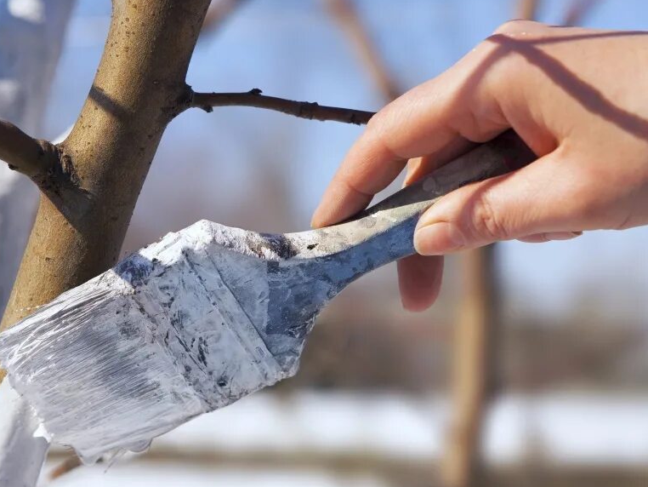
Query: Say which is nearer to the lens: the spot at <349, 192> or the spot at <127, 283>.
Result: The spot at <127, 283> is closest.
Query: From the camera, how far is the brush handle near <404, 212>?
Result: 17.3 in.
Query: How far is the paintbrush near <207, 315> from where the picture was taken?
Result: Close to 16.3 in.
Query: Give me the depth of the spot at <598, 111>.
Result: Roughly 16.4 in from the viewpoint.
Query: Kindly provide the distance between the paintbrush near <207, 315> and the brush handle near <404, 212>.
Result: About 3.3 in apart.
